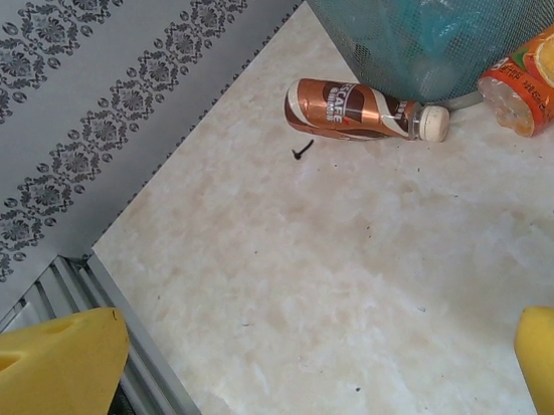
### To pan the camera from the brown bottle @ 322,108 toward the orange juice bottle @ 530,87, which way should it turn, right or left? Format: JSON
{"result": "right"}

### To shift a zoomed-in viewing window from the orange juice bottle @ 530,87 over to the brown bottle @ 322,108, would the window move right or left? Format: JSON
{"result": "left"}

